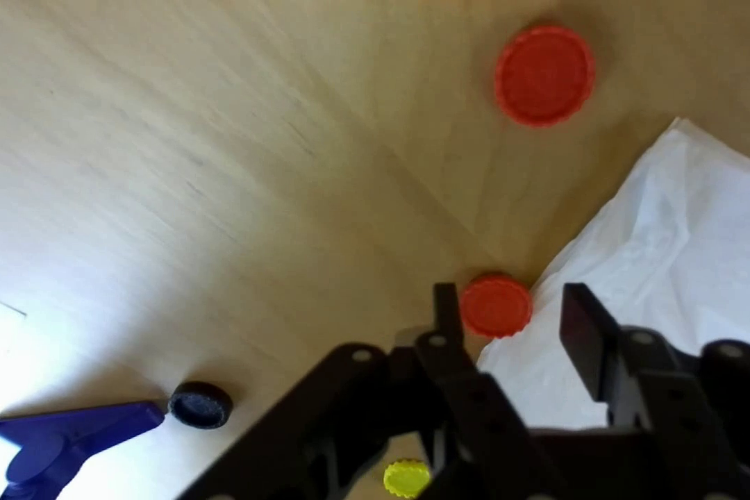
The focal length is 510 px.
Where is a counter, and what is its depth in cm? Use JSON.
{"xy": [251, 174], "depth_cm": 19.6}
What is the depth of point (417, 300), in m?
0.23
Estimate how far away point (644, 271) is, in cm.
21.8
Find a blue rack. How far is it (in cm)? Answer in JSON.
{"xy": [78, 427], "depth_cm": 26.5}
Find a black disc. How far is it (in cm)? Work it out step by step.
Pixel: (201, 405)
Edge pixels: (172, 395), (230, 415)
Size in pixels = √((230 − 172)² + (415 − 395)²) = 61 px
Physical size ≈ 3.1 cm
Depth = focal length × physical size / size in pixels = 510 × 3.1 / 61 = 25.9 cm
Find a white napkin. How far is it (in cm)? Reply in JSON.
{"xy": [730, 257], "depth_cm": 20.9}
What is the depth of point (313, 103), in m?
0.18
